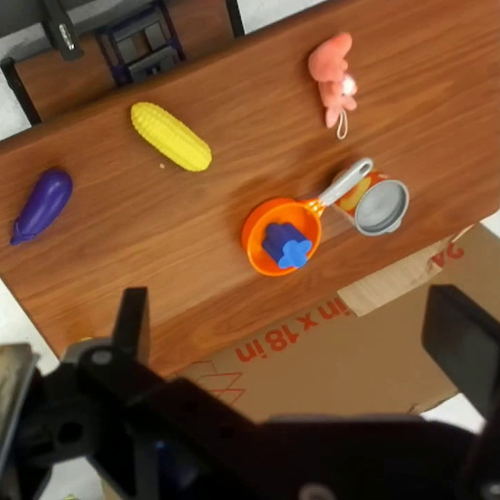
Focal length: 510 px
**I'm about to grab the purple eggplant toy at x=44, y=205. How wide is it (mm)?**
around 31 millimeters

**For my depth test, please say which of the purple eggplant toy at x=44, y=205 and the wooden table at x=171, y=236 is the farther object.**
the wooden table

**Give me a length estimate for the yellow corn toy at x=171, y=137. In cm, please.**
around 8.7 centimeters

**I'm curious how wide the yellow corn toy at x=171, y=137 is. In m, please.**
around 0.033 meters

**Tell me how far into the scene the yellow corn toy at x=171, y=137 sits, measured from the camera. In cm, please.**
around 45.0 centimeters

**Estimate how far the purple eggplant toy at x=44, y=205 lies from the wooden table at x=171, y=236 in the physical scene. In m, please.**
around 0.139 meters

